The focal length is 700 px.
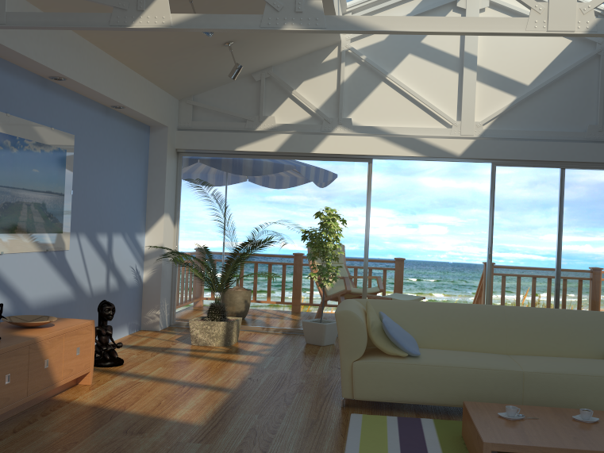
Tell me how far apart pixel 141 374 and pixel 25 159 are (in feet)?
5.94

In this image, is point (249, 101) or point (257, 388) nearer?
point (257, 388)

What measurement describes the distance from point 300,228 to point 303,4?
4.23 m

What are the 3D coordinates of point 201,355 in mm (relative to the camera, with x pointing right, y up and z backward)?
(-889, -1150, -6255)

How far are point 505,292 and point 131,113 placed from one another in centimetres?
428

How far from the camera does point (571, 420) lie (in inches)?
148

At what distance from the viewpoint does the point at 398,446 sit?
12.6 ft

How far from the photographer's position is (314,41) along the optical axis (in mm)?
7437

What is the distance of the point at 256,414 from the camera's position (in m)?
4.38

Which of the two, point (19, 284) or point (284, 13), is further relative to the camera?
point (19, 284)

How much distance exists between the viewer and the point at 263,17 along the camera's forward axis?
12.5 feet

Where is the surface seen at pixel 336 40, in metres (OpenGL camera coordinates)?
(0.38, 2.03, -7.65)

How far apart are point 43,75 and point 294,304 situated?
3.80m

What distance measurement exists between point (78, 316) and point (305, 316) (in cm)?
267

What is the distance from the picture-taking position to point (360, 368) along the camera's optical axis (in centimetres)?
457

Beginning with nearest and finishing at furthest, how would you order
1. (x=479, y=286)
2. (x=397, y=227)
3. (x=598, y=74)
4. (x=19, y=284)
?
(x=19, y=284) < (x=598, y=74) < (x=479, y=286) < (x=397, y=227)

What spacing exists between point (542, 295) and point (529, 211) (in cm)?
91

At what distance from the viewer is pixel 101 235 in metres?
6.41

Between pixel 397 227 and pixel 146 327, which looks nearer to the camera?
pixel 146 327

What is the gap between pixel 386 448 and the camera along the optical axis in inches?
149

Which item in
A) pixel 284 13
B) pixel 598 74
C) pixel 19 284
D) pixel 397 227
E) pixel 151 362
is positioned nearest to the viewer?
pixel 284 13

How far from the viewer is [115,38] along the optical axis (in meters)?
5.59

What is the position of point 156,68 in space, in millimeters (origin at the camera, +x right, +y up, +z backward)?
(-1366, 1486, -6621)
